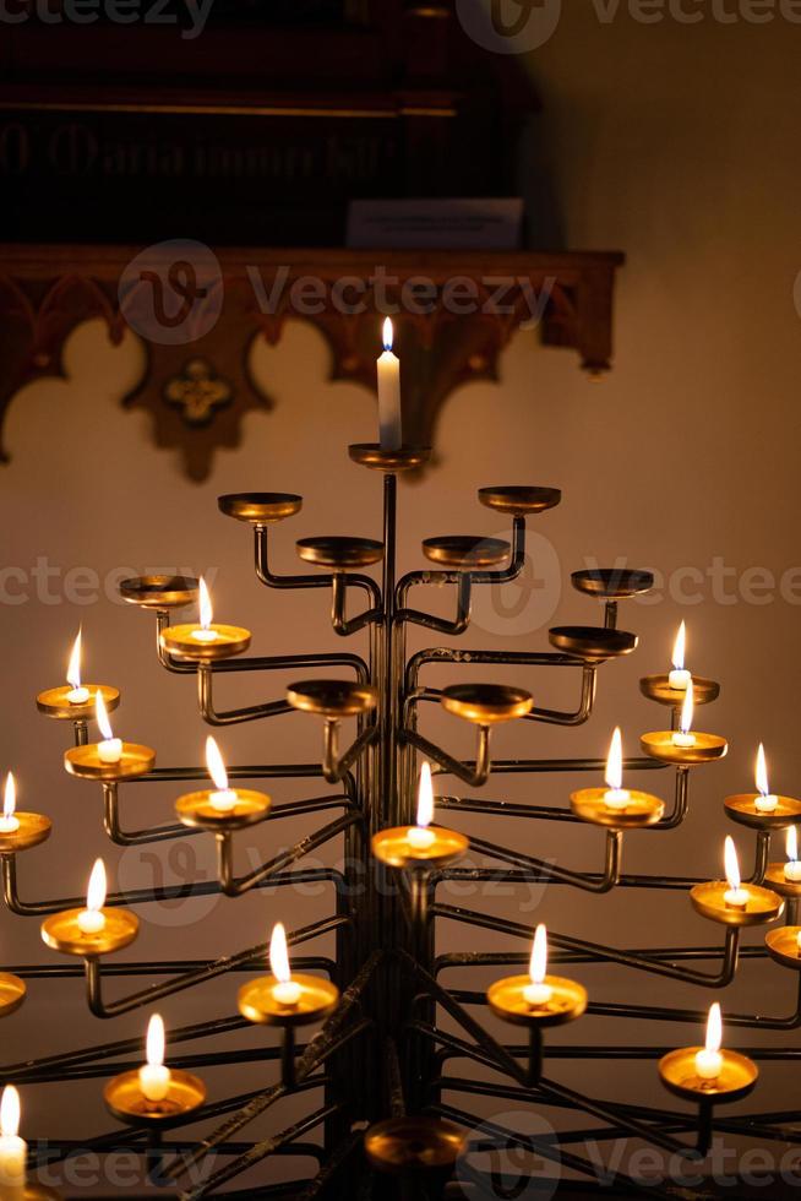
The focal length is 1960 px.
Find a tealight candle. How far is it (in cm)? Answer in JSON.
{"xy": [615, 775], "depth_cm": 149.6}
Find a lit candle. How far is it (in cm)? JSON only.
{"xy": [390, 394], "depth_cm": 149.3}
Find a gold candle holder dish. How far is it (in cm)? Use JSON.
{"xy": [153, 1110], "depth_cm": 138.9}
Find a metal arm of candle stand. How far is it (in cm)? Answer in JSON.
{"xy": [191, 976], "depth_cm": 144.1}
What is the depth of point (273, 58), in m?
1.966
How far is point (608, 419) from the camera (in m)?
2.104
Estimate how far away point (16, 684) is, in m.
2.135
